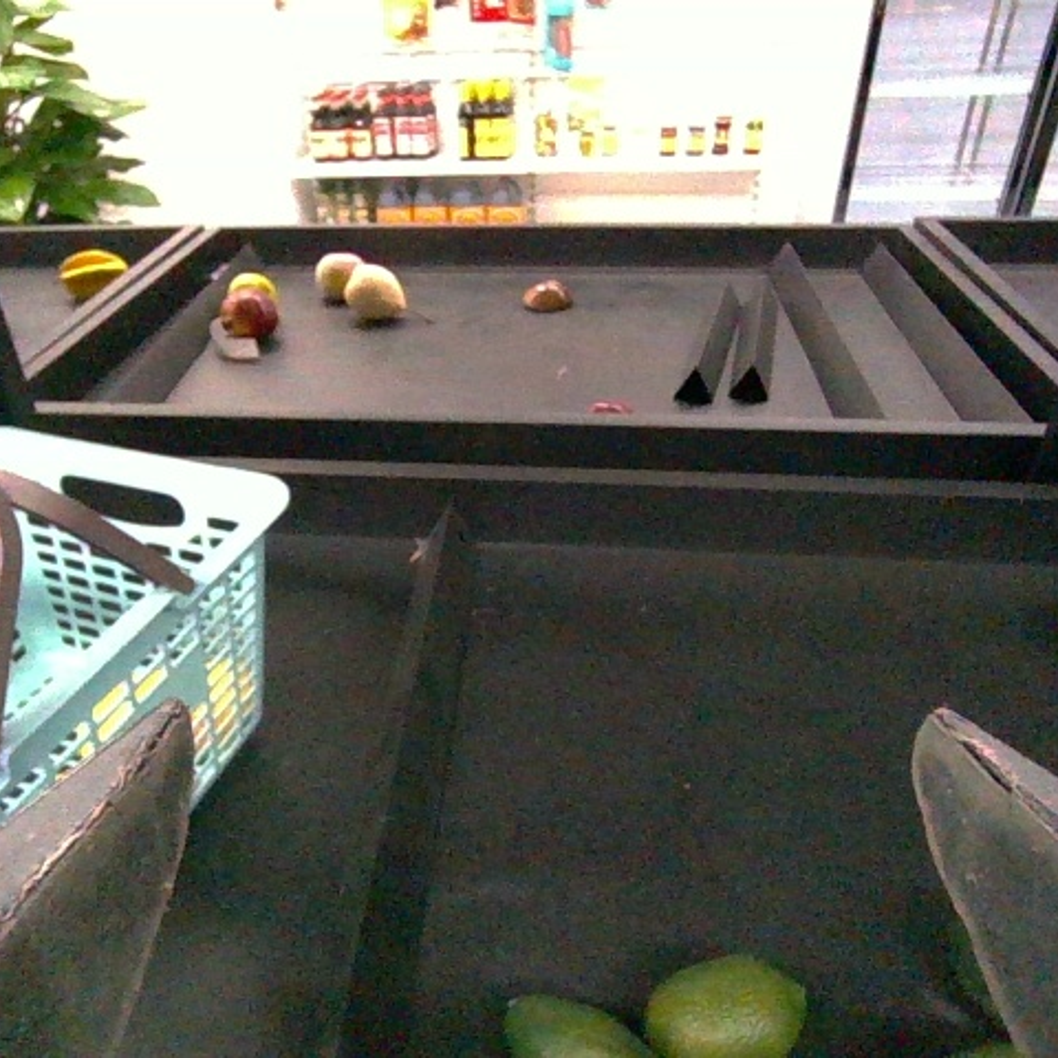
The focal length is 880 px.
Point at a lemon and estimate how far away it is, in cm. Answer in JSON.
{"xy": [724, 1008], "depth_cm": 42.1}
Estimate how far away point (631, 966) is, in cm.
49.6
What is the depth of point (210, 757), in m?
0.585
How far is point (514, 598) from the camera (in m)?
0.780
